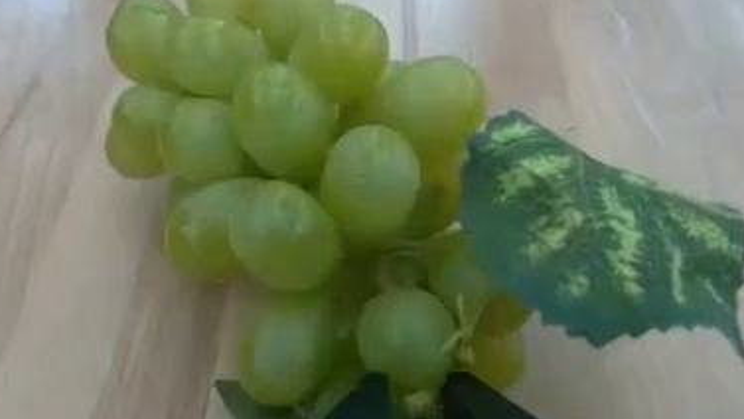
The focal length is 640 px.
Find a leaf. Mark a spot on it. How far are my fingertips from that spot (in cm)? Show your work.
Where the fingertips would meet: pixel (414, 396), depth ≈ 10.9 cm
Leaf: pixel (606, 234), depth ≈ 8.1 cm
Ahead = object depth - fingertip depth = 8.1 - 10.9 = -2.8 cm
Right of the fingertips ≈ 2.2 cm
Down from the fingertips ≈ -2.5 cm
Distance = √(ahead² + right² + down²) = √((-2.8)² + 2.2² + (-2.5)²) = 4.4 cm
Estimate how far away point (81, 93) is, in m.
0.189
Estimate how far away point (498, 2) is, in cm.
22.7
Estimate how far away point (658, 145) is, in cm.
18.5
